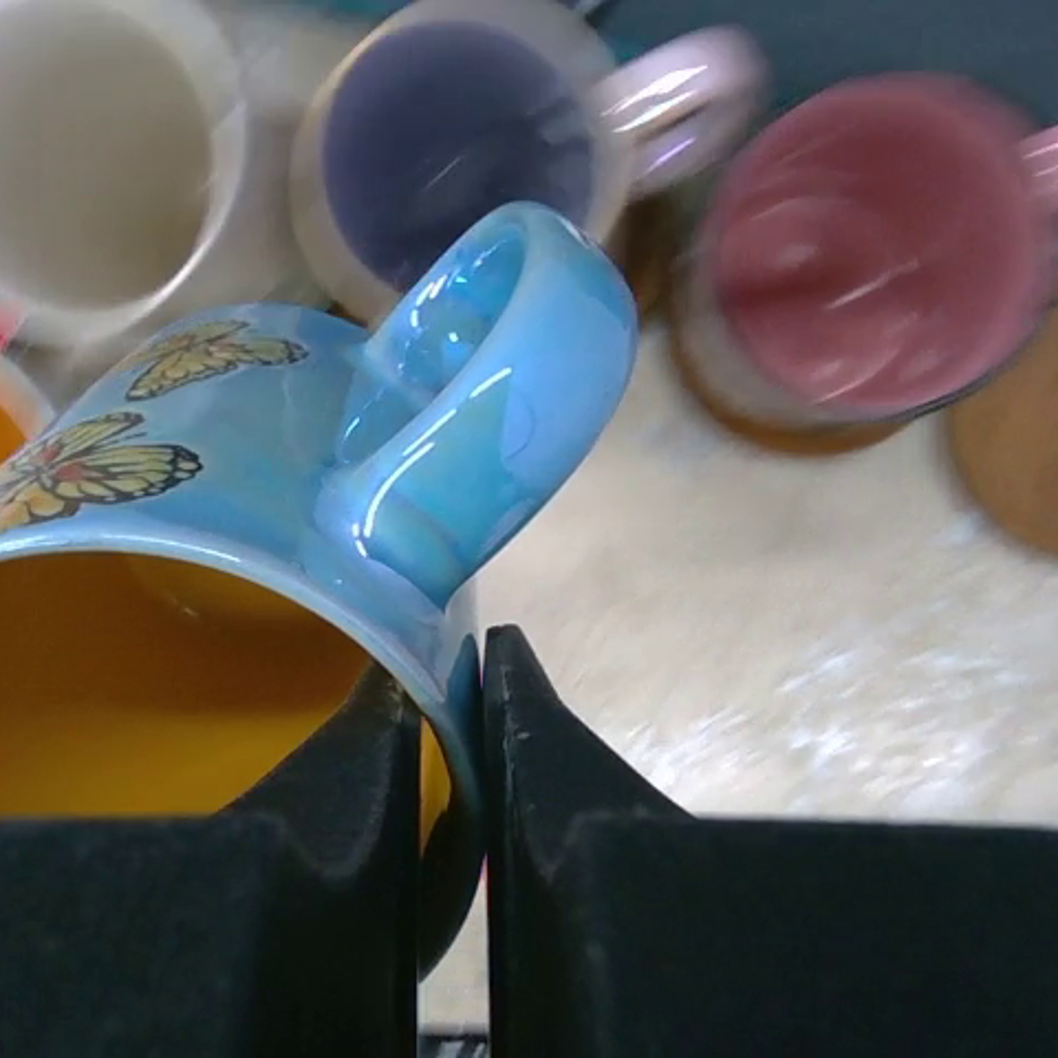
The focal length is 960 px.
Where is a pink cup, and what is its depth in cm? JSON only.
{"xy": [880, 230], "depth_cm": 32.2}
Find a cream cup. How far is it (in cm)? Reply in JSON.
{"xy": [73, 144], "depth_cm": 28.7}
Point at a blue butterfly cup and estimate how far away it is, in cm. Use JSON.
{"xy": [239, 474], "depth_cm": 11.4}
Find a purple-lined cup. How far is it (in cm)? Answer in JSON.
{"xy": [463, 144], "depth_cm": 30.8}
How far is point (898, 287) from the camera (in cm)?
33.1
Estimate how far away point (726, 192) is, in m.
0.242
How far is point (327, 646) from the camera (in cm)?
17.7
